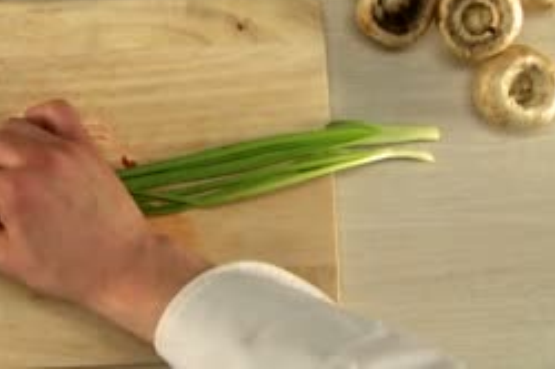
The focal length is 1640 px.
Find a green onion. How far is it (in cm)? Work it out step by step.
Location: (267, 165)
Opposite edges: (129, 192), (438, 130)
Span in pixels = √((438 − 129)² + (192 − 130)²) = 315 px
True span ≈ 17.2 cm
Depth = focal length × true span / span in pixels = 1640 × 17.2 / 315 = 89.5 cm
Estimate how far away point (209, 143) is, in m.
0.911
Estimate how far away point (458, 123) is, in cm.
93.3
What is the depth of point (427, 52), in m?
0.936
